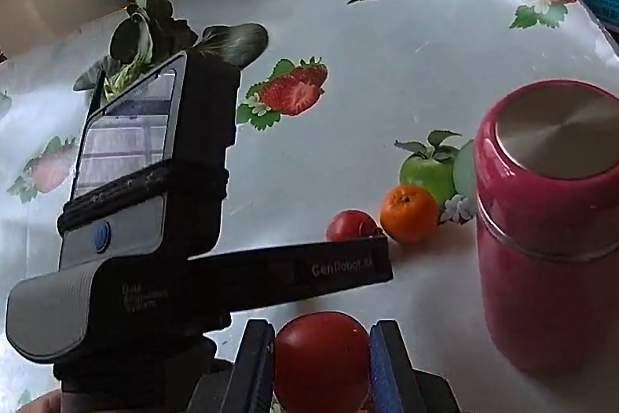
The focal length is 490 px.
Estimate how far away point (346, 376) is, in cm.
11.5
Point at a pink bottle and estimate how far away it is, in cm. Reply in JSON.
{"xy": [561, 149], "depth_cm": 13.6}
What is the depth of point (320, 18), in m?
0.449
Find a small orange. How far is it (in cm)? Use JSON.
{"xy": [408, 212], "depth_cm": 28.0}
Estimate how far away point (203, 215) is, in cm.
15.3
